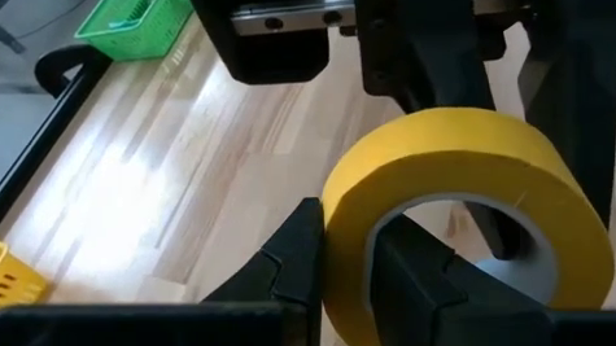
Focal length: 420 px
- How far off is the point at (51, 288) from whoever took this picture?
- 36cm.
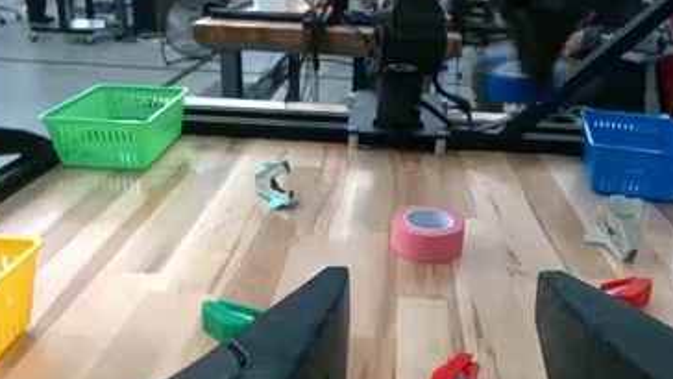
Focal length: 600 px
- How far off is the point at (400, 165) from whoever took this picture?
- 69cm.
